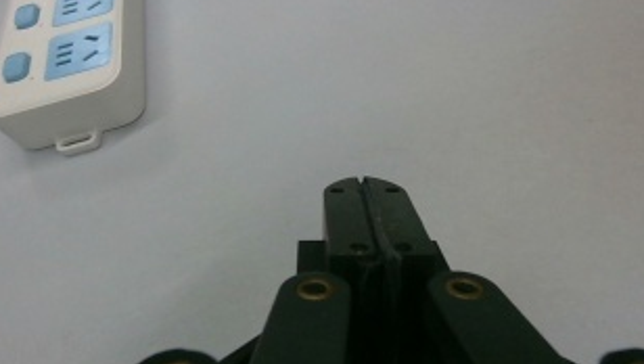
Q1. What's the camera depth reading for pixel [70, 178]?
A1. approx. 22.8 cm

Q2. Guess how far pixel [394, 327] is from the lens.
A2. approx. 7.9 cm

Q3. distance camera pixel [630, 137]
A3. approx. 20.1 cm

